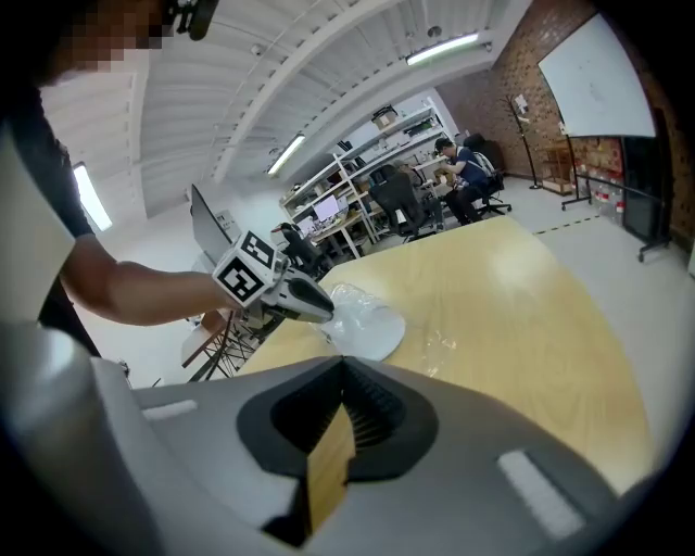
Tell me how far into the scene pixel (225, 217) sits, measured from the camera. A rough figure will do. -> Its depth is about 264 cm.
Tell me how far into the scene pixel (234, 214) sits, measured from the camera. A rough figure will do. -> Its depth is about 279 cm.
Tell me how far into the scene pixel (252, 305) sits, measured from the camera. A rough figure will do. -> Its depth is about 21 cm.
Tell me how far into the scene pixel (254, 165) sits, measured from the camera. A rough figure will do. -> Its depth is about 304 cm.
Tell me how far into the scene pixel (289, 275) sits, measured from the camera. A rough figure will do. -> Its depth is about 28 cm.
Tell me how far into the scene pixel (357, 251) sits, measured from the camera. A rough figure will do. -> Its depth is about 279 cm.
